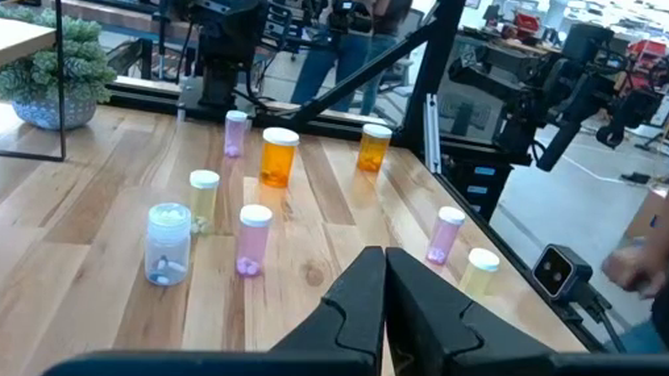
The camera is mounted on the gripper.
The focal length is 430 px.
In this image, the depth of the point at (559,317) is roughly 17.0 inches.
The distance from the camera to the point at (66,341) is 11.7 inches.
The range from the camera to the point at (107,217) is 17.1 inches.
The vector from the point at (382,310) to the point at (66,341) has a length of 12.2 inches.
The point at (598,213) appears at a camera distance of 108.2 inches.
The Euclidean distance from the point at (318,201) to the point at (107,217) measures 9.5 inches.
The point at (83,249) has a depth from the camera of 15.1 inches.
